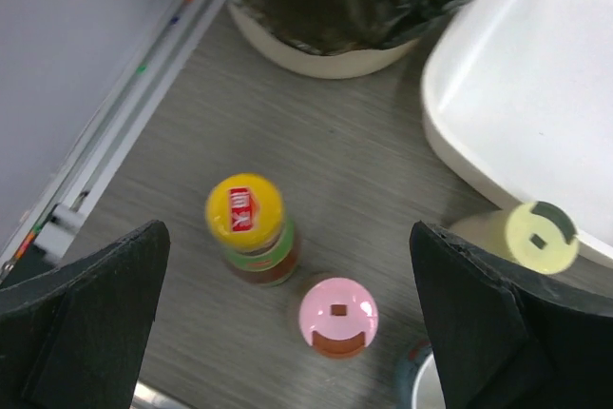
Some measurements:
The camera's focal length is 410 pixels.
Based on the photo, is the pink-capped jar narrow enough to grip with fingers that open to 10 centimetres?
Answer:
yes
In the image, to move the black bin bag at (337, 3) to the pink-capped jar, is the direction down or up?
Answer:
down
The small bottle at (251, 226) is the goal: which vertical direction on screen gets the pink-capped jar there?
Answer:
up
